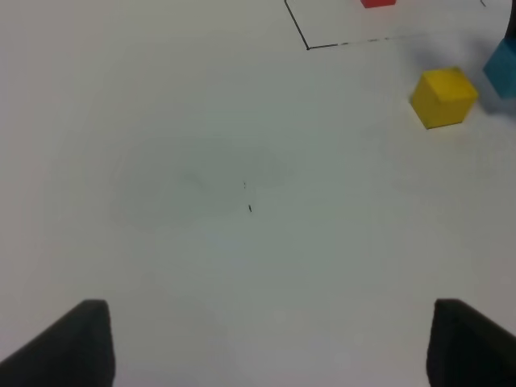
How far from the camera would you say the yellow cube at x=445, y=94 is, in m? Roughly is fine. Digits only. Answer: 0.45
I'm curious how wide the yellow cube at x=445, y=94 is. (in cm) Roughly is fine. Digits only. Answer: 6
